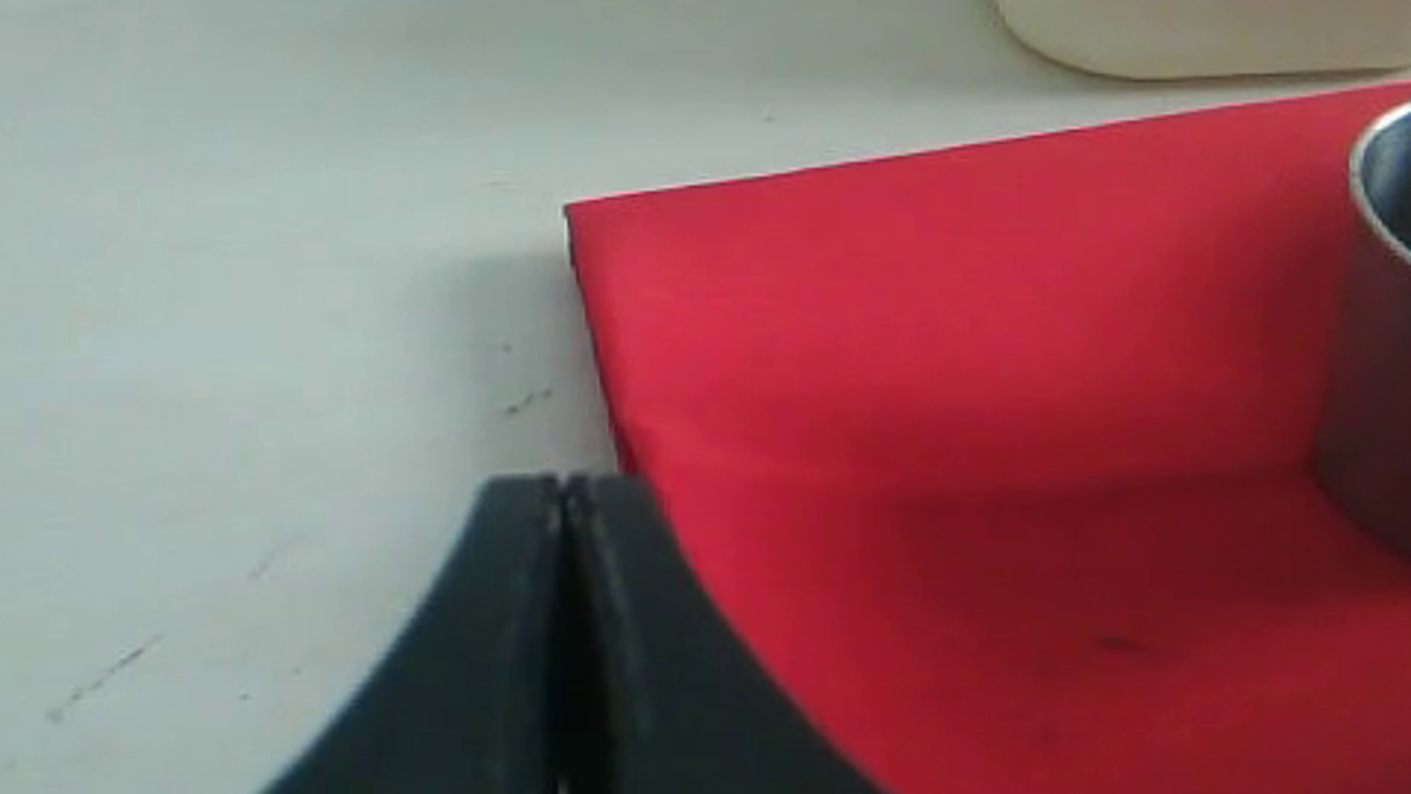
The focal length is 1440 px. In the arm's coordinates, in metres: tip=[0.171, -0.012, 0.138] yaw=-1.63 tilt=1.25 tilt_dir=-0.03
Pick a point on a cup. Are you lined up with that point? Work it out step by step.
Cup: pixel (1406, 454)
Where the gripper would land if lowered vertically: below the image
Gap right in the image ≈ 0.161 m
Gap up in the image ≈ 0.126 m
Image right, in the arm's axes = (cos(yaw), sin(yaw)) = (cos(-1.63), sin(-1.63)) = (-0.059, -0.998)
Image up, in the arm's axes = (-sin(yaw), cos(yaw)) = (0.998, -0.059)
Move = gap right · image right + gap up · image up = 0.161 · (-0.059, -0.998) + 0.126 · (0.998, -0.059) = (0.116, -0.168) m
New position = tip + move = (0.171, -0.012) + (0.116, -0.168) = (0.287, -0.180) m
Distance to move = √(0.116² + (-0.168)²) = 0.204 m
Lined up (within 0.02 m)? 0.204 ≥ 0.02, so no
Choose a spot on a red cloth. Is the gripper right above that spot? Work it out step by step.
Red cloth: pixel (962, 410)
Where the gripper would land if lowered vertically: below the image
Gap right in the image ≈ 0.083 m
Gap up in the image ≈ 0.166 m
Image right, in the arm's axes = (cos(yaw), sin(yaw)) = (cos(-1.63), sin(-1.63)) = (-0.059, -0.998)
Image up, in the arm's axes = (-sin(yaw), cos(yaw)) = (0.998, -0.059)
Move = gap right · image right + gap up · image up = 0.083 · (-0.059, -0.998) + 0.166 · (0.998, -0.059) = (0.161, -0.093) m
New position = tip + move = (0.171, -0.012) + (0.161, -0.093) = (0.332, -0.105) m
Distance to move = √(0.161² + (-0.093)²) = 0.186 m
Lined up (within 0.02 m)? 0.186 ≥ 0.02, so no
